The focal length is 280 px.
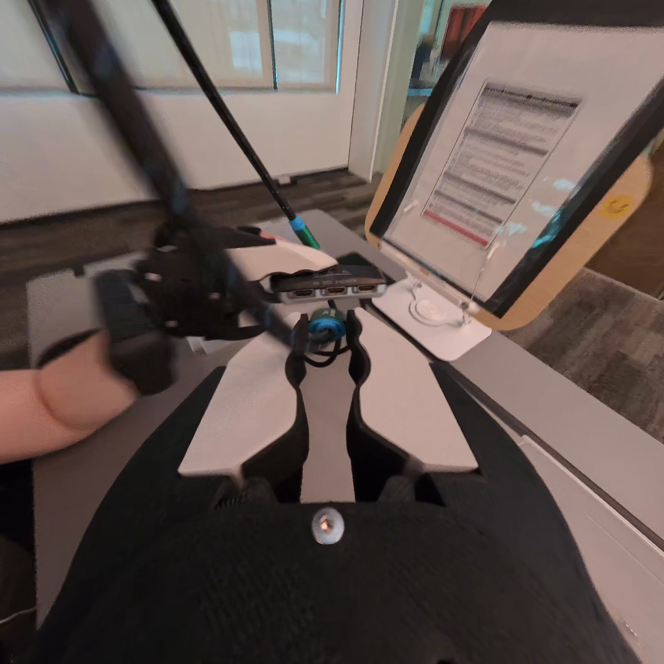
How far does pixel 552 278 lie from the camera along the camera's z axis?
13.83 inches

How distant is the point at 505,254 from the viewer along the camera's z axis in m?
0.382

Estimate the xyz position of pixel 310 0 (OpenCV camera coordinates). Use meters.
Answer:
(-0.181, -2.825, 2.376)

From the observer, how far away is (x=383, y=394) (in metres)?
0.083

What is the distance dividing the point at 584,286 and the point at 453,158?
231.2cm

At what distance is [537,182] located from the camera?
1.131ft

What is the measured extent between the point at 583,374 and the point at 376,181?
9.362 feet

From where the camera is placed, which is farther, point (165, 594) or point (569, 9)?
point (569, 9)

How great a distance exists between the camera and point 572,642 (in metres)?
0.038

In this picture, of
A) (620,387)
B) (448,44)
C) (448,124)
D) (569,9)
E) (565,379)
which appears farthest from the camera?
(448,44)

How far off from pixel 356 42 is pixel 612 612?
3.931 metres

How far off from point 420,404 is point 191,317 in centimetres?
20.5

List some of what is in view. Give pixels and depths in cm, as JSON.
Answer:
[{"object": "switch", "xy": [329, 282], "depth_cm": 21.9}, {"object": "grey table", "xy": [538, 402], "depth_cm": 47.0}, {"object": "white stand", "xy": [445, 323], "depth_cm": 58.0}]

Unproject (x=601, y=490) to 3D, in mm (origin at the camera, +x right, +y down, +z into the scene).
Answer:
(368, 216, 380)

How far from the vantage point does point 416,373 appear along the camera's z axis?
0.090 metres

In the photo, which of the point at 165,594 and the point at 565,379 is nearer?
the point at 165,594

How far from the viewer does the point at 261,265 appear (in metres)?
0.218

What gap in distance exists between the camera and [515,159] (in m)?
0.357
